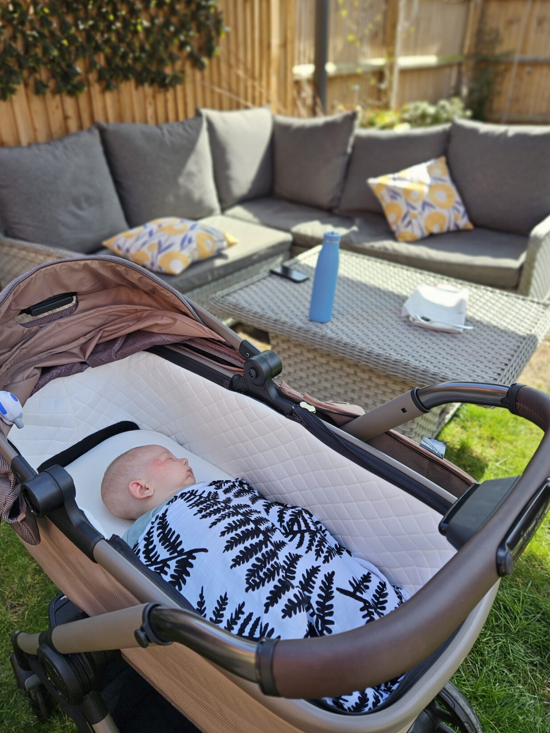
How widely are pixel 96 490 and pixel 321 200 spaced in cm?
259

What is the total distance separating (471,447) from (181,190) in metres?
2.07

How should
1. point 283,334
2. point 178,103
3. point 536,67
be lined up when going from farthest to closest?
point 536,67 > point 178,103 > point 283,334

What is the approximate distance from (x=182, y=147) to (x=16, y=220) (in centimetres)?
107

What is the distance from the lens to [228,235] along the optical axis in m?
2.97

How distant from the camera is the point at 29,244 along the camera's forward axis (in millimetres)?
2410

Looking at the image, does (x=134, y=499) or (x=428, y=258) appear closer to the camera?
(x=134, y=499)

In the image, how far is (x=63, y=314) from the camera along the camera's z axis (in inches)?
63.5

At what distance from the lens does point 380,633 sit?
658mm

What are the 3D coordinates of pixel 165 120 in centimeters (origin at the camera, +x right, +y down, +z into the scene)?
(-72, -162, 363)

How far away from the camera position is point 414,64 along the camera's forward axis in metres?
6.25

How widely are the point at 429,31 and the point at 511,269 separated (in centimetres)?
512

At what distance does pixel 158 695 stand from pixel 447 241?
2.53m

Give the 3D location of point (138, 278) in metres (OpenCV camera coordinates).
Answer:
(-0.38, -0.25, 1.57)

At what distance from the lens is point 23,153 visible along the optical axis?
254 cm

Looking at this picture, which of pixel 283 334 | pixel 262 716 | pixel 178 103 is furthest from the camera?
pixel 178 103

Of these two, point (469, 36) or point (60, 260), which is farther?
point (469, 36)

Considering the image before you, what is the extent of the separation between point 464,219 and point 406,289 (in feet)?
3.61

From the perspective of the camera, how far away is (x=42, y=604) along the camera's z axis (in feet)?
5.42

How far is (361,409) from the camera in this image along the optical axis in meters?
1.44

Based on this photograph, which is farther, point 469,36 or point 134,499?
point 469,36

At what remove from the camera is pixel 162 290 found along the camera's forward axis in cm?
153

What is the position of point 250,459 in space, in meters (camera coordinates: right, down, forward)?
(-0.06, 0.24, 1.46)
